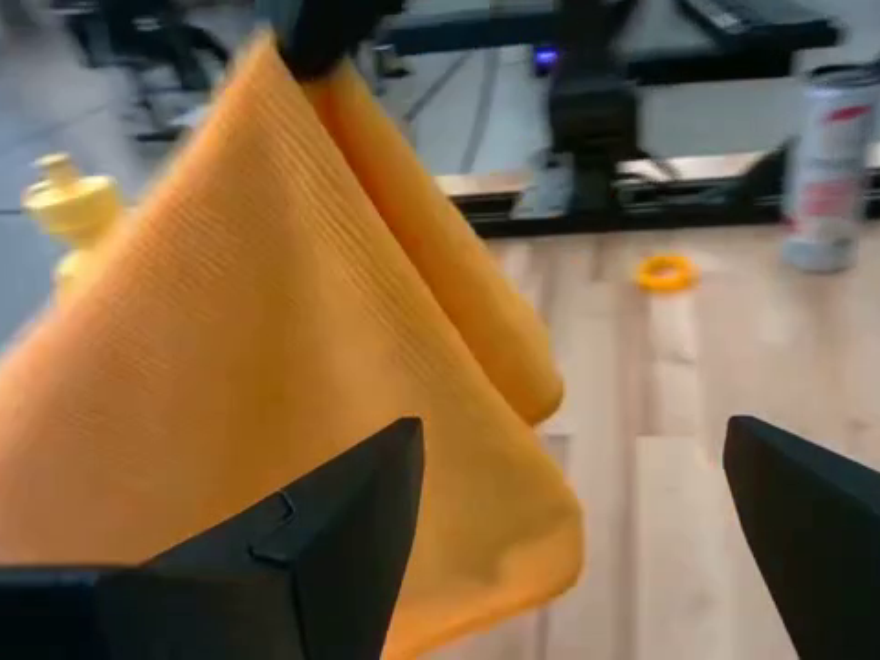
The cloth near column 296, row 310 sideways from the fingers: how far?
(1) 6.2 centimeters to the right
(2) 6.2 centimeters to the left
=> (2) 6.2 centimeters to the left
Current distance from fingertips to the yellow bottle?
(1) 60.9 centimeters
(2) 39.6 centimeters
=> (2) 39.6 centimeters
Tell me the along-axis distance from the gripper's tips to the cloth.
(1) 8.1 centimeters
(2) 3.1 centimeters
(3) 13.1 centimeters
(4) 5.0 centimeters
=> (2) 3.1 centimeters
